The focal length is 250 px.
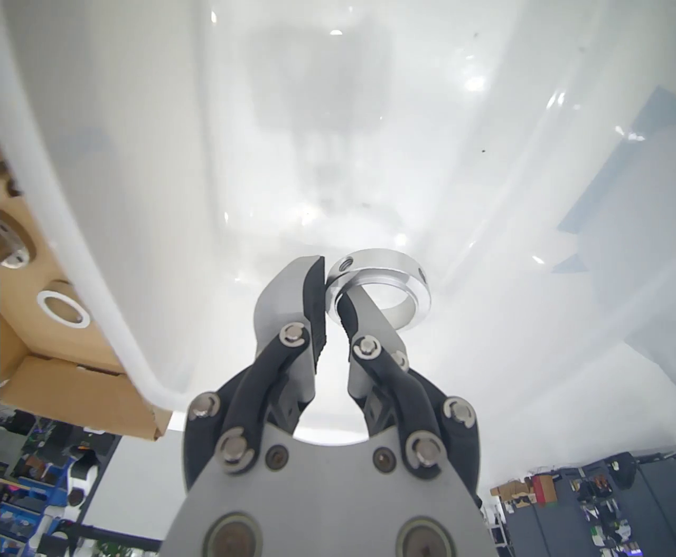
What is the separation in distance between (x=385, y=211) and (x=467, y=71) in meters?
0.08

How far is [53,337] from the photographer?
0.27 meters

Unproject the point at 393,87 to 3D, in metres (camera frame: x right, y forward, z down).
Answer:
(0.031, 0.119, -0.095)

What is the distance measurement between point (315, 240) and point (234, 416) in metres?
0.13

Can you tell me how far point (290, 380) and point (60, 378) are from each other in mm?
400

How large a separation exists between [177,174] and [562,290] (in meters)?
0.29

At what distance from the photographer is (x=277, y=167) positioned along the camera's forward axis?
0.15m

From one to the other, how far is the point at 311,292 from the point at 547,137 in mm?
151

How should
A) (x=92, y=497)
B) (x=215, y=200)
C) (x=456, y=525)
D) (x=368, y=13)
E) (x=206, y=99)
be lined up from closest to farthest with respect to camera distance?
(x=456, y=525), (x=368, y=13), (x=206, y=99), (x=215, y=200), (x=92, y=497)

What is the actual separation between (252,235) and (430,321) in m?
0.17

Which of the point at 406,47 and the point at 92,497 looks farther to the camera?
the point at 92,497

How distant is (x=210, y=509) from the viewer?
4.9 cm

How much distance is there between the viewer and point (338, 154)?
141 mm

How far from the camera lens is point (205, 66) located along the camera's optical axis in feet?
0.38

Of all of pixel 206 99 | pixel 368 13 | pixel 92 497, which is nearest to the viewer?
pixel 368 13

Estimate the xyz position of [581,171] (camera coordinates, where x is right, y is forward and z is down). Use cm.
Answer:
(14.6, 13.5, -6.4)

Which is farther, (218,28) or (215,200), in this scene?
(215,200)

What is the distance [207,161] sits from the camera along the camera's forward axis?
0.14 meters

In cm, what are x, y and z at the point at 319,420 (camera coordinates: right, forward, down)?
(-1.6, 39.7, 22.1)

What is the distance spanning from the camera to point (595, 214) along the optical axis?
151mm

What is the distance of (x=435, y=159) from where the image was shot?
0.14 m

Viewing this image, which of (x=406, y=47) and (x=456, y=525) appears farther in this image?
(x=406, y=47)

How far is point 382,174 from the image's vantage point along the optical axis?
0.15 meters
